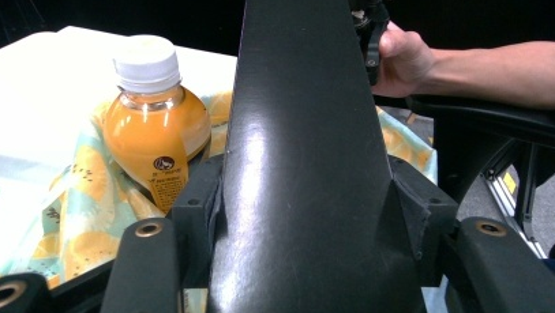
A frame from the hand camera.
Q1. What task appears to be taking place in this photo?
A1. A gripper appears to be positioned near a bottle resting on a patterned cloth, possibly to pick it up or move it.

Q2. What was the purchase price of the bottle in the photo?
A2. The photo cannot show that.

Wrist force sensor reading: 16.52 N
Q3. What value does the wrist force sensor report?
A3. The wrist force sensor reports 16.52 N.

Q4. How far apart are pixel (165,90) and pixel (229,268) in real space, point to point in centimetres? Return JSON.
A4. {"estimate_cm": 10.9}

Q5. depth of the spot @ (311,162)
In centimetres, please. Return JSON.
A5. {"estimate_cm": 8.7}

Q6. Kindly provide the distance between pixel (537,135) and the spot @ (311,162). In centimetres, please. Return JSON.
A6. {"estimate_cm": 40.7}

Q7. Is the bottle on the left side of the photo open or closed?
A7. The bottle is closed with a white cap.

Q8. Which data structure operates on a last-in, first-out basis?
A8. A stack.

